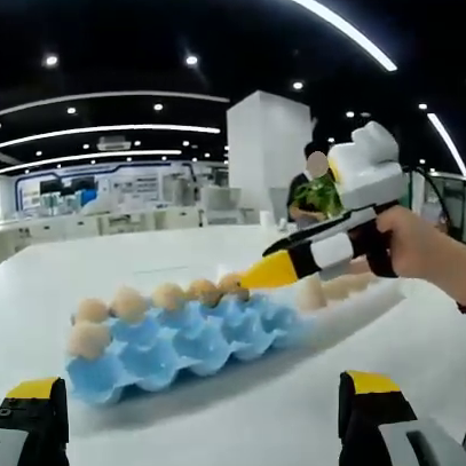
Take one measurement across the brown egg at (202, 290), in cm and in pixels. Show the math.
Actual size ≈ 4.1 cm
Edges: (190, 284), (220, 299)
Apparent size = sqrt((220 - 190)^2 + (299 - 284)^2) = 34 px
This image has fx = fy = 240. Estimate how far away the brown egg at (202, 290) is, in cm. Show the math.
Depth = focal length * actual size / apparent size = 240 * 4.1 / 34 = 28.9 cm
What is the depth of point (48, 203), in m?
4.964
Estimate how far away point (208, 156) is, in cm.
612.8
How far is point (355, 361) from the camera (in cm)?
20.8
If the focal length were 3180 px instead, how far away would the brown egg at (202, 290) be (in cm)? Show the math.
Depth = focal length * actual size / apparent size = 3180 * 4.1 / 34 = 383.5 cm
